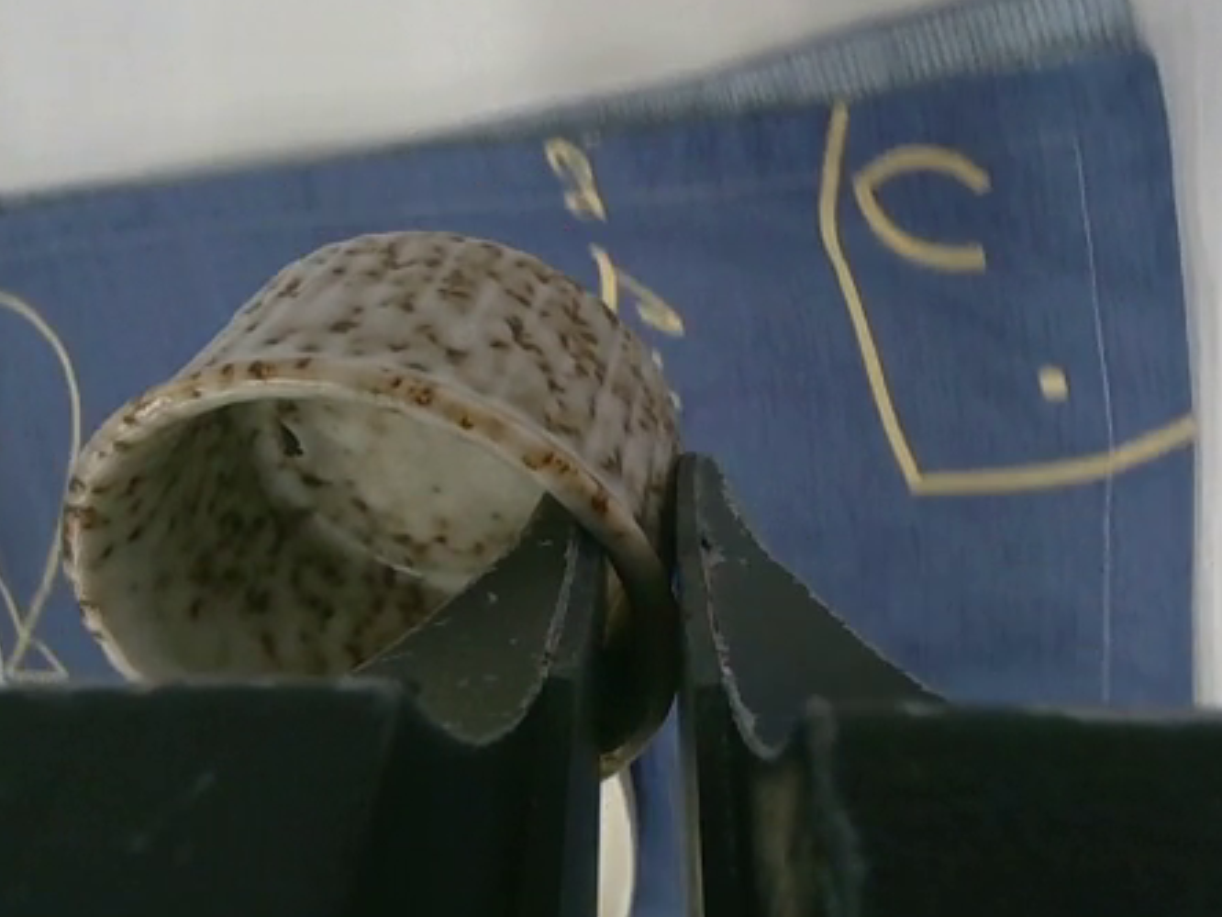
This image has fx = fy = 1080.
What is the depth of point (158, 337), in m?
0.428
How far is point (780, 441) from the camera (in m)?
0.309
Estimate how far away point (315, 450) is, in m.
0.152
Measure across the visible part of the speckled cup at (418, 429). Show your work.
Actual size ≈ 7.2 cm
Edges: (66, 558), (643, 348)
Apparent size = sqrt((643 - 66)^2 + (558 - 348)^2) = 614 px
